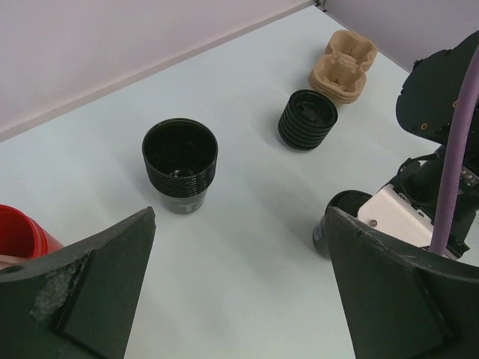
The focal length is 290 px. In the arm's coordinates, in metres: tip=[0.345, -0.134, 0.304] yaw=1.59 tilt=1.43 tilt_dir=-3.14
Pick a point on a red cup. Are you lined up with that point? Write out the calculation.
Red cup: at (24, 239)
Spot straight below the gripper: (214, 306)
Offset right in the picture: about -0.219 m
Offset up in the picture: about 0.051 m
Picture right, in the arm's axes = (cos(yaw), sin(yaw)) = (cos(1.59), sin(1.59)) = (-0.019, 1.000)
Picture up, in the arm's axes = (-sin(yaw), cos(yaw)) = (-1.000, -0.019)
Move = offset right * picture right + offset up * picture up = -0.219 * (-0.019, 1.000) + 0.051 * (-1.000, -0.019) = (-0.047, -0.220) m
Target = tip + move = (0.345, -0.134) + (-0.047, -0.220) = (0.298, -0.354) m
Distance to move = sqrt((-0.047)^2 + (-0.220)^2) = 0.225 m
Lined up (within 0.02 m)? 0.225 >= 0.02, so no
